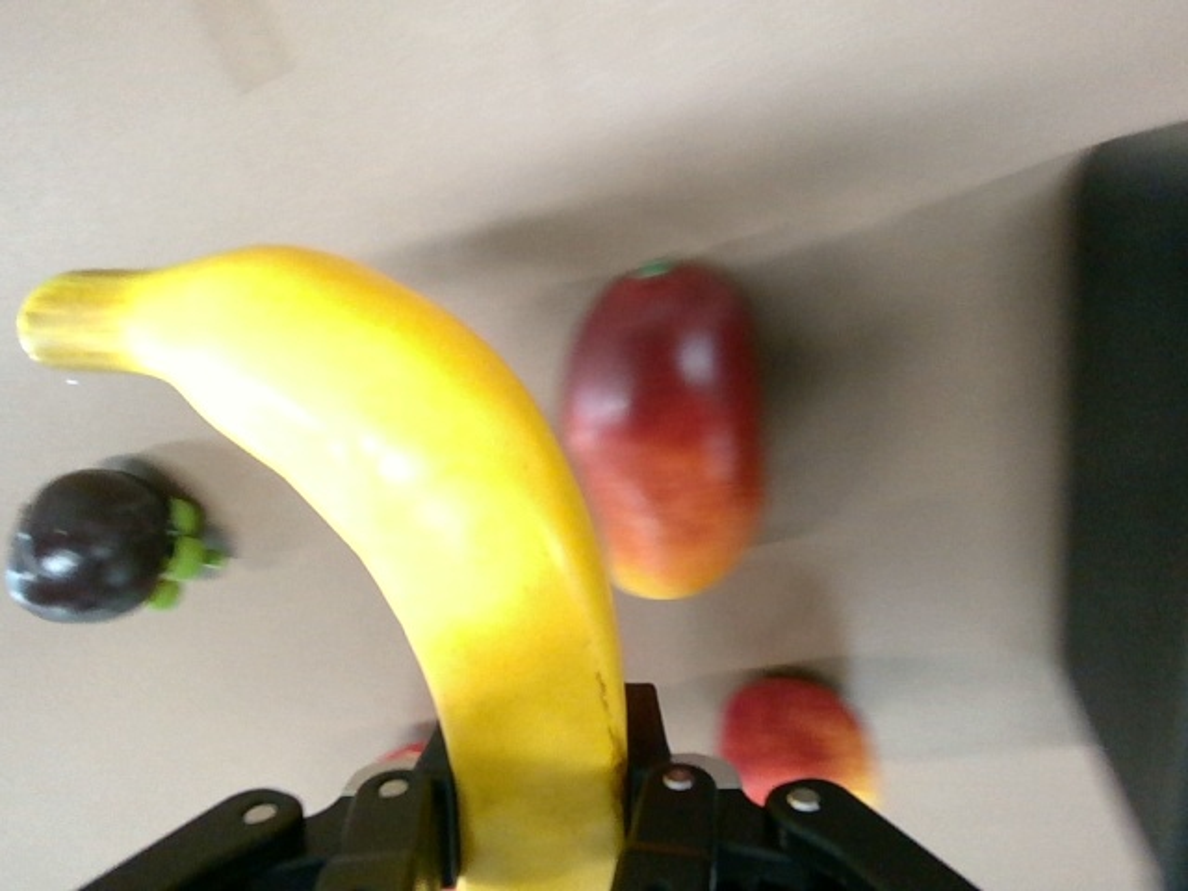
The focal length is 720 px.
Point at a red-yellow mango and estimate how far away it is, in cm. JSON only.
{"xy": [667, 433], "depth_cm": 21.8}
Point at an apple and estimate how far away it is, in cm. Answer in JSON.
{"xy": [793, 737], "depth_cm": 28.8}
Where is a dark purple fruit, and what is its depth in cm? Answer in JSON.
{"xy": [97, 542], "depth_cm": 27.8}
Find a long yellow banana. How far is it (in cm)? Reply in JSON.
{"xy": [418, 481], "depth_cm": 9.8}
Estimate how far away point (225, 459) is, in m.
0.31
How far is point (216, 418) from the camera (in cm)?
10.3
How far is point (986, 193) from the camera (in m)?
0.22
